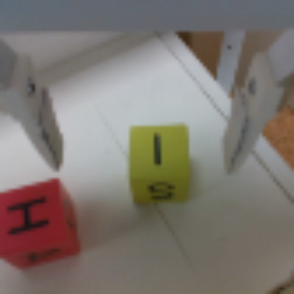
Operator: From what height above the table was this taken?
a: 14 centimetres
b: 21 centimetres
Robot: b: 21 centimetres
